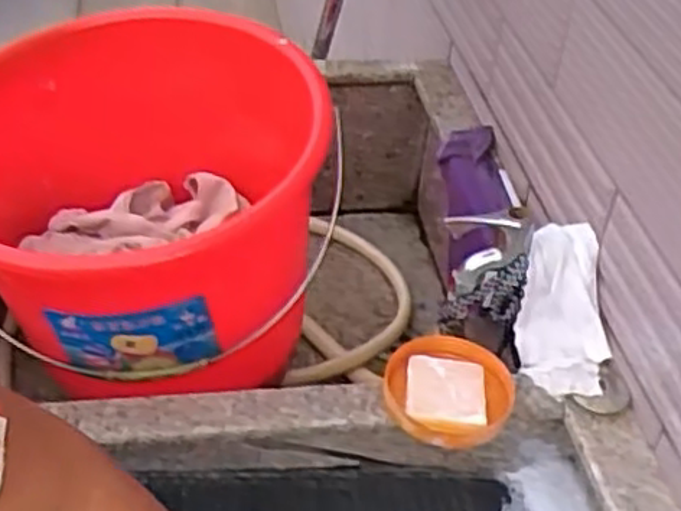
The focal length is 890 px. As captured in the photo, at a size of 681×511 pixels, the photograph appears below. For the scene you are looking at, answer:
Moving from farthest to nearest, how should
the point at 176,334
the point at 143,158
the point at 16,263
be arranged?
the point at 143,158 → the point at 176,334 → the point at 16,263

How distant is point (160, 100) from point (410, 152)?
36.1 cm

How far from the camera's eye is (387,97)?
1101mm

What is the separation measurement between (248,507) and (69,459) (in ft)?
1.192

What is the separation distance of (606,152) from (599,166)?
0.043 ft

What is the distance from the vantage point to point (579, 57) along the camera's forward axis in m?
0.755

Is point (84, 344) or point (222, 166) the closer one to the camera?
point (84, 344)

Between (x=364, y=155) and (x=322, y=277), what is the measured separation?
17.7 cm

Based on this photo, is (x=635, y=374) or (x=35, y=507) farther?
(x=635, y=374)

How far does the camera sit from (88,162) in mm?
910

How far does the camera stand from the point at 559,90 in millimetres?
787

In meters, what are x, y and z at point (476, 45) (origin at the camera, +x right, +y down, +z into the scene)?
(0.152, -0.235, 1.003)

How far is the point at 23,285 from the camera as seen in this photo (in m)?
0.660

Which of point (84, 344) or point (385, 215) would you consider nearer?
point (84, 344)

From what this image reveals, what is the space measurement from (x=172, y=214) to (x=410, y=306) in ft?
0.999

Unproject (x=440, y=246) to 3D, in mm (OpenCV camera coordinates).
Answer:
(126, -12, 1125)

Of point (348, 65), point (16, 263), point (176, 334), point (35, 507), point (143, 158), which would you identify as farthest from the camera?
point (348, 65)

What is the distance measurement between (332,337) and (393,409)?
1.170 ft

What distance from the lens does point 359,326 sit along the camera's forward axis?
1023mm

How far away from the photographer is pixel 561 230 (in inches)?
29.51

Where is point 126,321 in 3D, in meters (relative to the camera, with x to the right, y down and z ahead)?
(-0.170, 0.052, 0.704)

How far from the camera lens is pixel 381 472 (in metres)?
0.733

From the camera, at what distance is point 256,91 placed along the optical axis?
91.4 centimetres
